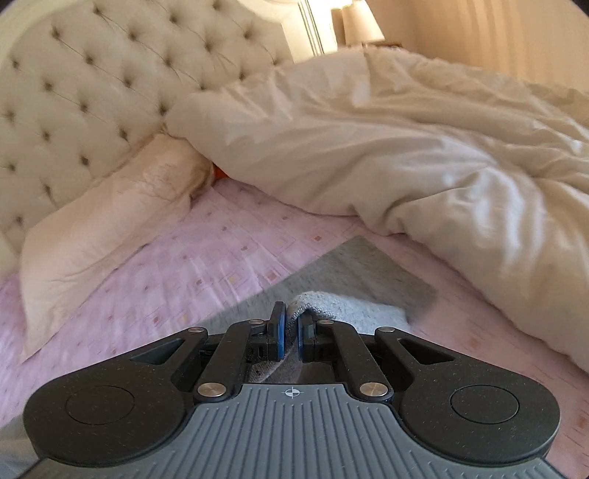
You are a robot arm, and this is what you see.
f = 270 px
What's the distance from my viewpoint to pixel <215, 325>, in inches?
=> 11.0 inches.
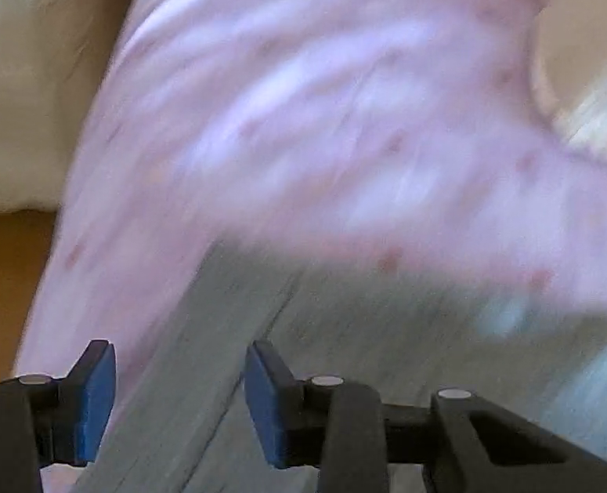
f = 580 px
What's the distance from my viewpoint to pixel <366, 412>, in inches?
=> 3.6 inches.
